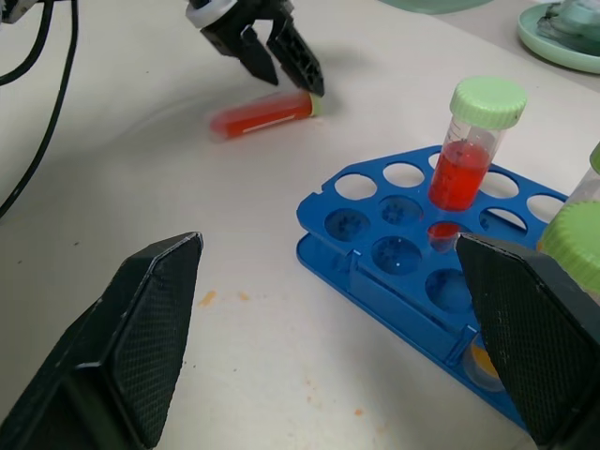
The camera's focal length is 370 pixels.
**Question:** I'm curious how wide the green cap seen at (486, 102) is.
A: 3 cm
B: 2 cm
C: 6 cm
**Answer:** A

